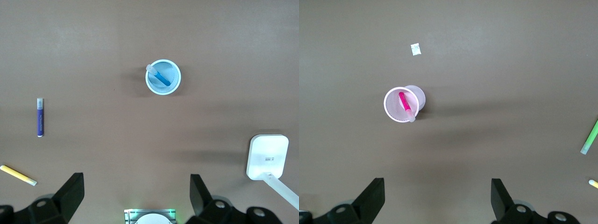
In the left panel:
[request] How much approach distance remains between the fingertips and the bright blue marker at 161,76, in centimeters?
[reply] 36.3 cm
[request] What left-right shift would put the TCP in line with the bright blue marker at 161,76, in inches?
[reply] Right by 1.8 in
